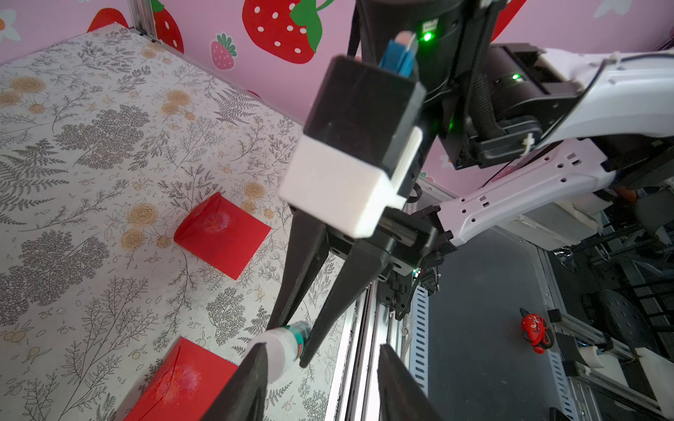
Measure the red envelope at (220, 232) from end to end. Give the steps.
True size ≈ 12.3 cm
Edges: (190, 212), (253, 255)
Apparent size = sqrt((253 - 190)^2 + (255 - 212)^2) = 76 px
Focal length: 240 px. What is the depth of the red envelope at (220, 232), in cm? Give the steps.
Distance = focal length * true size / apparent size = 240 * 12.3 / 76 = 38.8 cm
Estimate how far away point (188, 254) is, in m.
0.364
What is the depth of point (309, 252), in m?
0.150
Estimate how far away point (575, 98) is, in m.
0.192
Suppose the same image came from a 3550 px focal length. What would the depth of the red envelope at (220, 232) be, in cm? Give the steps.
Distance = focal length * true size / apparent size = 3550 * 12.3 / 76 = 574.5 cm
